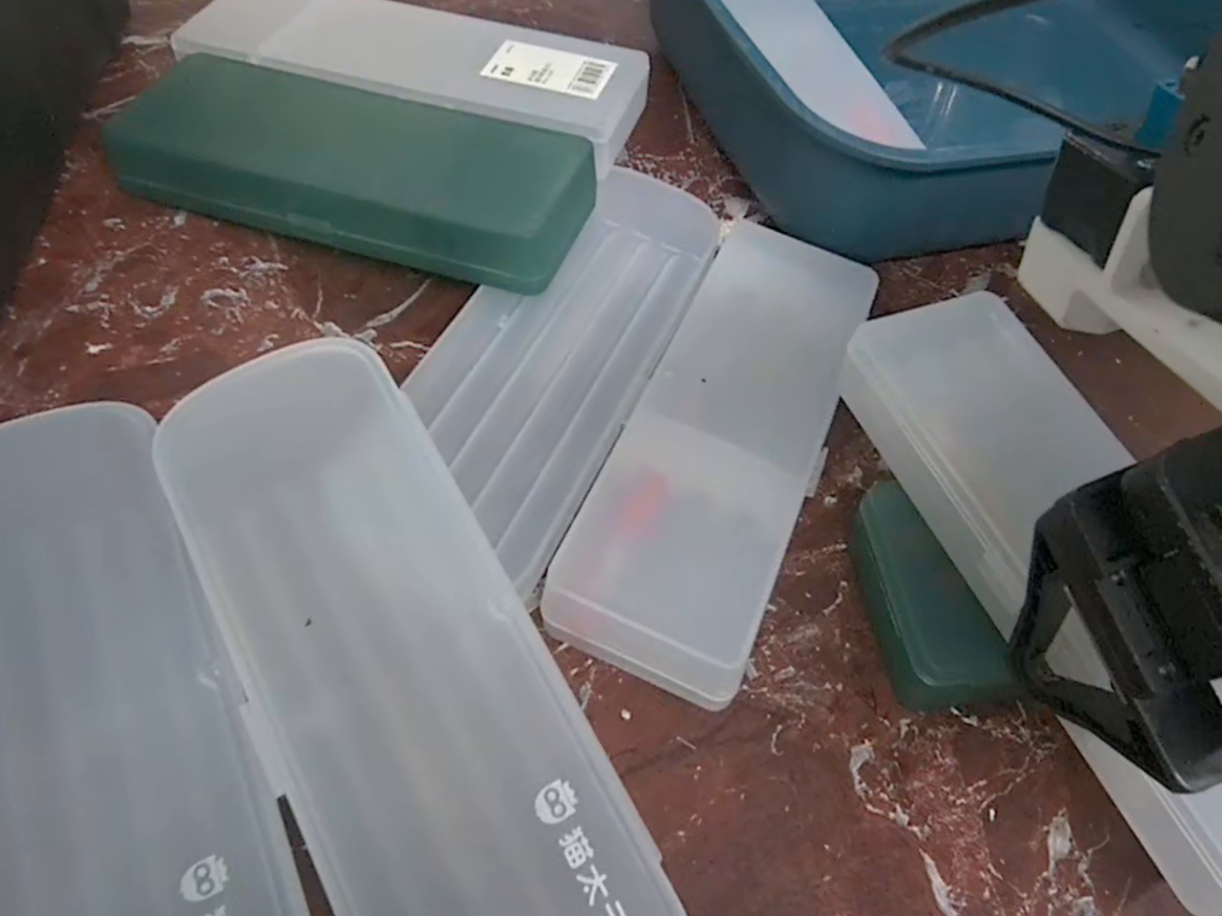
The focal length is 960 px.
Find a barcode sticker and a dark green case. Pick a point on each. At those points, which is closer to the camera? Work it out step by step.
Barcode sticker: pixel (531, 66), depth ~ 43.8 cm
Dark green case: pixel (417, 185), depth ~ 37.5 cm
Compare the depths: 37.5 < 43.8
Closer: dark green case
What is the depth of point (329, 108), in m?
0.407
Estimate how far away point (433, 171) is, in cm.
38.3
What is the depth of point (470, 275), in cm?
37.4
